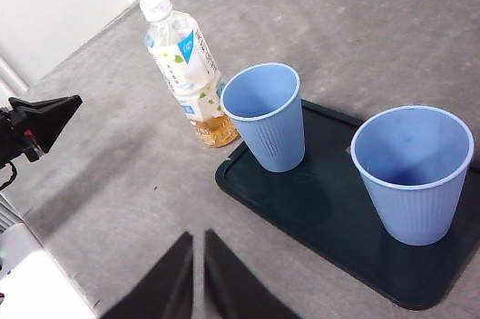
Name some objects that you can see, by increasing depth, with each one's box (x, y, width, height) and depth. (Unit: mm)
blue plastic cup: [351, 105, 123, 141], 366 mm
black tray: [216, 101, 264, 209], 424 mm
blue plastic cup: [221, 63, 84, 109], 462 mm

